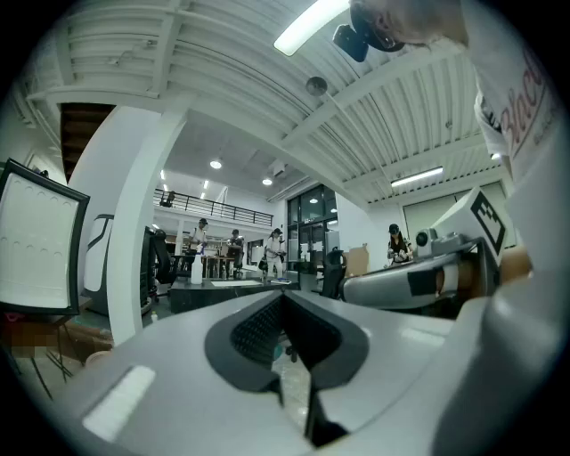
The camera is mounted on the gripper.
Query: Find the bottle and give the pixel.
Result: column 197, row 268
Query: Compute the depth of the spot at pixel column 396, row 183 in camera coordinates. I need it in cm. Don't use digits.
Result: Two hundred thirty centimetres
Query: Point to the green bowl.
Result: Green bowl not visible
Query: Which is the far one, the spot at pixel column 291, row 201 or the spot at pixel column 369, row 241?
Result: The spot at pixel column 291, row 201
